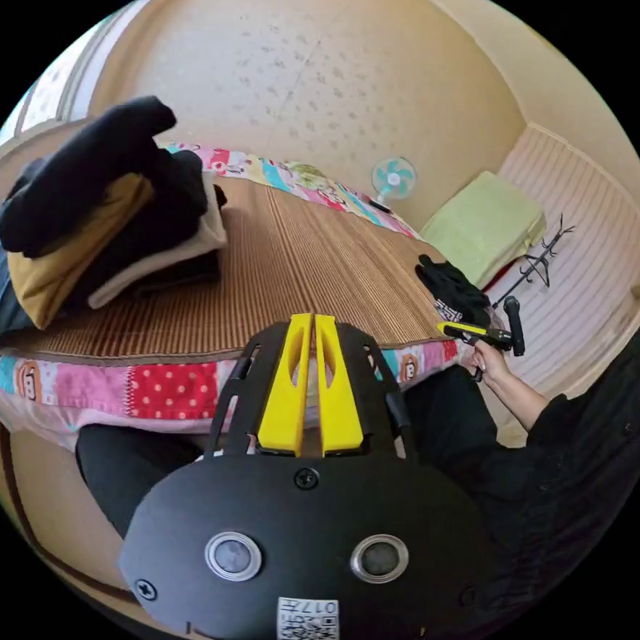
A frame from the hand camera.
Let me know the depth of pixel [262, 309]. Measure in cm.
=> 37.1 cm
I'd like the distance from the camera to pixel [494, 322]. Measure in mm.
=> 941 mm
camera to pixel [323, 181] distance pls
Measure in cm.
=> 130.2 cm
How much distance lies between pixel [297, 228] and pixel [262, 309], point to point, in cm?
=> 42.3 cm
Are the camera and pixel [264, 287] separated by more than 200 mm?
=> yes
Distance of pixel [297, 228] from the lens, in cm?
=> 67.0 cm
